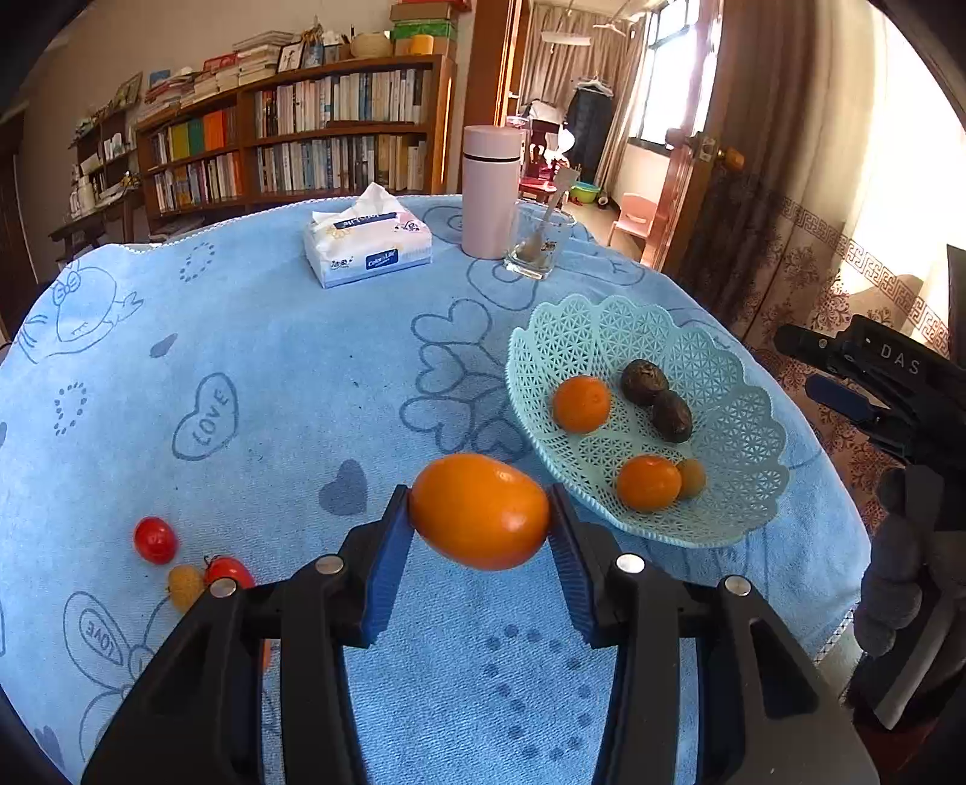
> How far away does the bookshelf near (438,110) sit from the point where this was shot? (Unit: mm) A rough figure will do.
936 millimeters
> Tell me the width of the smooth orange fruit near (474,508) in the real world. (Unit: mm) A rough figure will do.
42 millimeters
